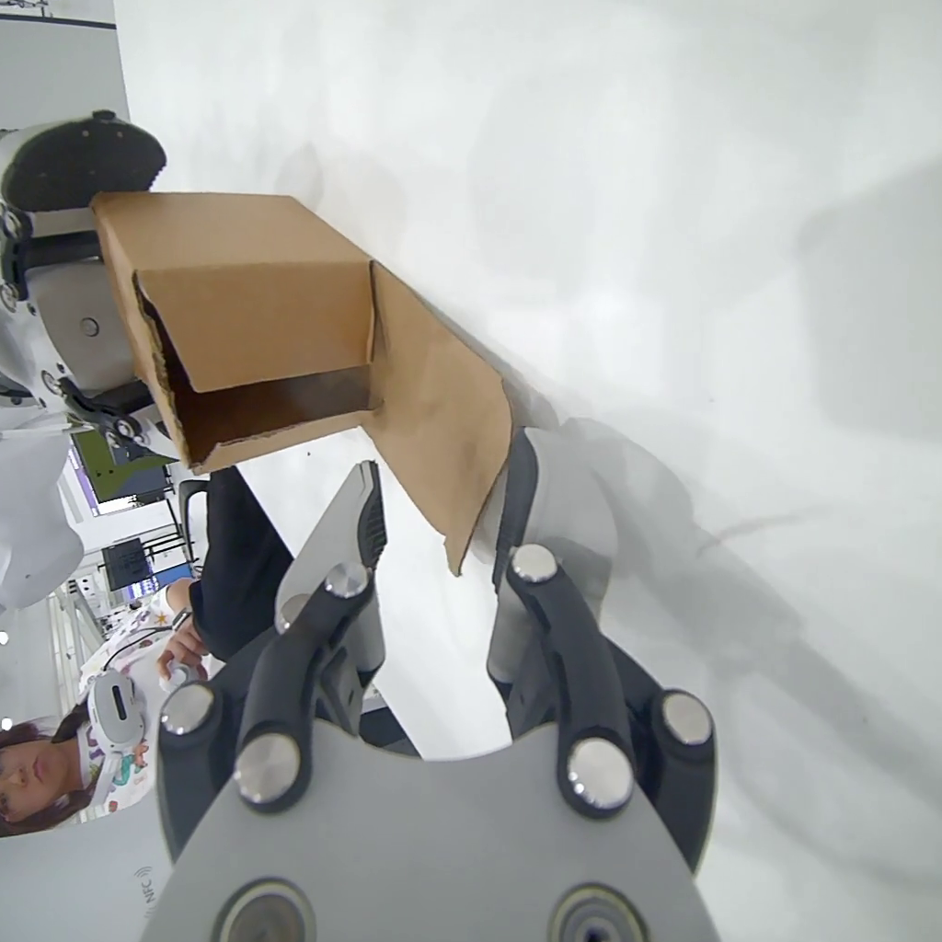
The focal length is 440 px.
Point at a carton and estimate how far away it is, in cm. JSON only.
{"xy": [267, 334], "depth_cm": 15.0}
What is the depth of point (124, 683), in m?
0.831
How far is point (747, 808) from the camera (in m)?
0.101
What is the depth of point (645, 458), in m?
0.099
